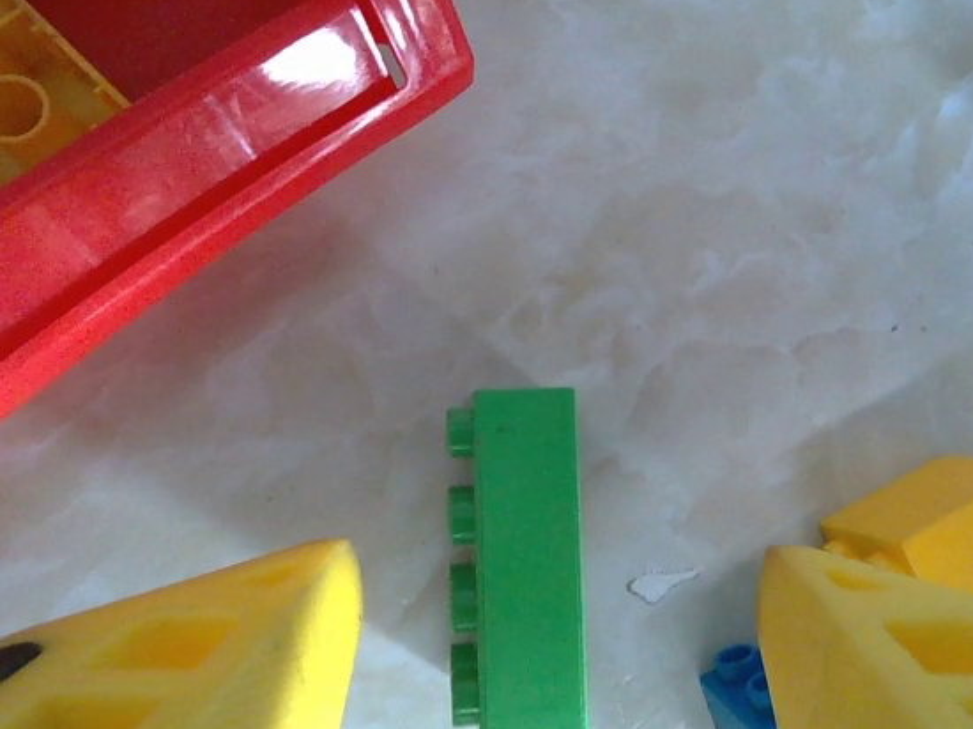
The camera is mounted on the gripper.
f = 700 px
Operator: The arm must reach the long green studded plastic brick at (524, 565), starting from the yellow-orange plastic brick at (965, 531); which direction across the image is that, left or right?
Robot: Left.
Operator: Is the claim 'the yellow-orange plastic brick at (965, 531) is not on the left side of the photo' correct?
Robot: Yes.
